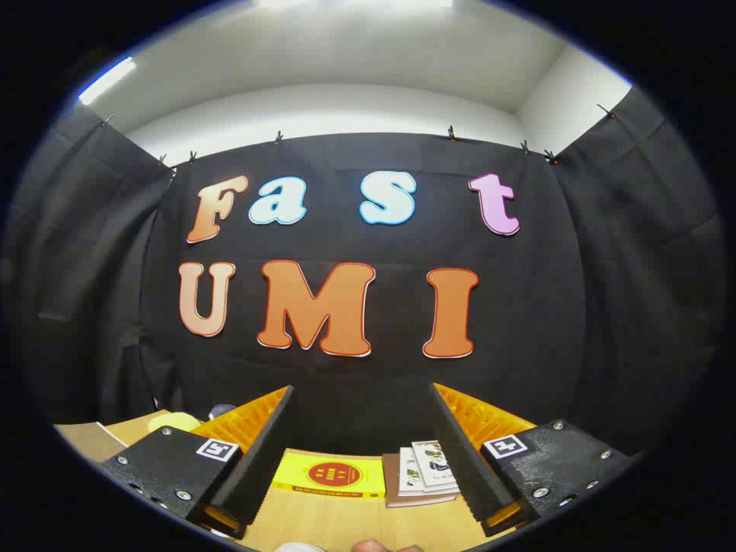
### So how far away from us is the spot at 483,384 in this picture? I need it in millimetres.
690 mm

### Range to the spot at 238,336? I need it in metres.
0.790 m

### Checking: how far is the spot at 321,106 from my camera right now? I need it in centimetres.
106.1 cm

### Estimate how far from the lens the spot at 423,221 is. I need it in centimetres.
82.7 cm

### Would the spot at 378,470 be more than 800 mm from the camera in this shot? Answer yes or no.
no

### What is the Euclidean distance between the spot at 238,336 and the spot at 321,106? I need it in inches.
53.6 in

